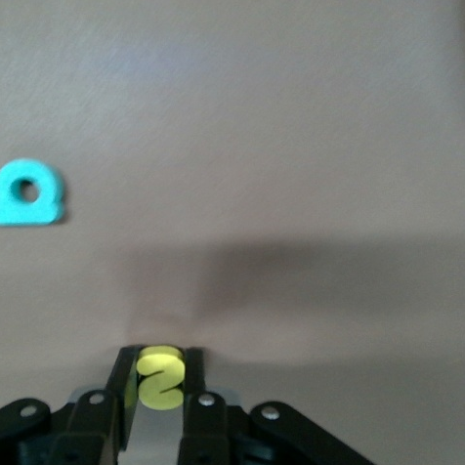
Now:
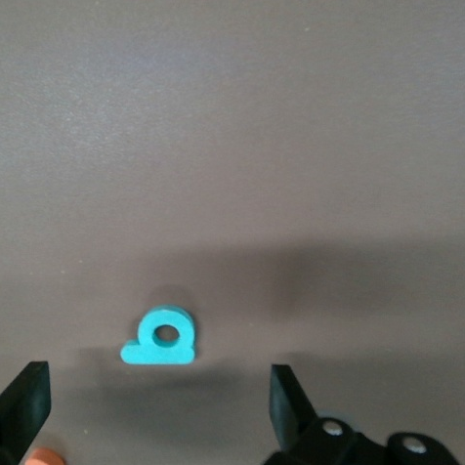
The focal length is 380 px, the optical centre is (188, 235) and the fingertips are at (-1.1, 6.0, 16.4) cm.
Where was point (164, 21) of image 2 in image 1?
out of view
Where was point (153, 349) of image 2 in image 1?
[11, 206]
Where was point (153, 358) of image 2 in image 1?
[11, 216]
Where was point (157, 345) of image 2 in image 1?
[16, 201]
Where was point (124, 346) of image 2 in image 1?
out of view
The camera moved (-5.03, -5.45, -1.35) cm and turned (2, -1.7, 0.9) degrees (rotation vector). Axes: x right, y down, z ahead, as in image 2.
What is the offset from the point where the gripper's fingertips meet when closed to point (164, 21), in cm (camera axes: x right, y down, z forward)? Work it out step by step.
In image 1: out of view, so can't triangulate
Depth ≈ 15.6 cm
Right of the camera = (x − centre x) × depth / focal length = (164 − 188) × 15.6 / 380 = -1.0 cm
Down from the camera = (y − centre y) × depth / focal length = (21 − 235) × 15.6 / 380 = -8.8 cm
From the fingertips = (right, down, depth) − fingertips = (-1.0, -8.8, 15.6) − (-1.1, 6.0, 16.4) = (0.1, -14.8, -0.8) cm
Between the fingers? no
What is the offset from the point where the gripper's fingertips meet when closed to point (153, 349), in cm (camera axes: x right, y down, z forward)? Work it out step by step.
In image 1: (11, 206)
Lens distortion: small
Without the rotation = (11, 206) rotated by (-2, 1.7, -0.9) degrees = (25, 222)
Disparity in x = 25 − 153 = -128 px
Pixels from centre = 25 − 188 = -163 px
Depth = (focal length × move right − pixels from centre × move ahead) / disparity = (380 × (-5.03) − (-163) × (-1.35)) / (-128) = (-1911.4 − 220.05) / (-128) = -2131.45 / (-128) = 16.7 cm
Right of the camera = (x − centre x) × depth / focal length = (153 − 188) × 16.7 / 380 = -1.5 cm
Down from the camera = (y − centre y) × depth / focal length = (349 − 235) × 16.7 / 380 = 5.0 cm
From the fingertips = (right, down, depth) − fingertips = (-1.5, 5.0, 16.7) − (-1.1, 6.0, 16.4) = (-0.4, -1.0, 0.3) cm
Between the fingers? yes
